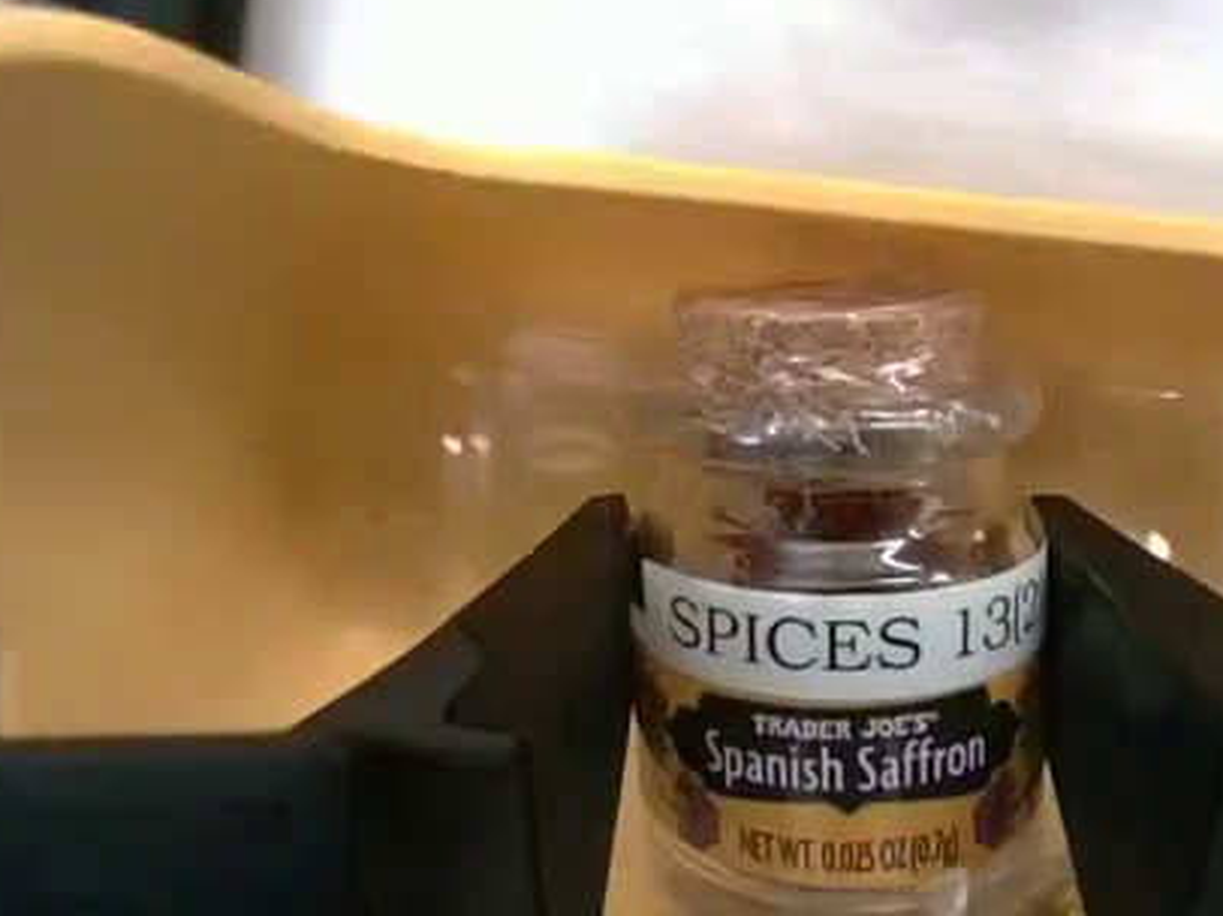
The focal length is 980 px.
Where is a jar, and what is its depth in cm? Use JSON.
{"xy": [841, 558], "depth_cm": 7.9}
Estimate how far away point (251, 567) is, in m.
0.119
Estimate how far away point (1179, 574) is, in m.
0.083
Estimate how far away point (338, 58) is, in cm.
13.4
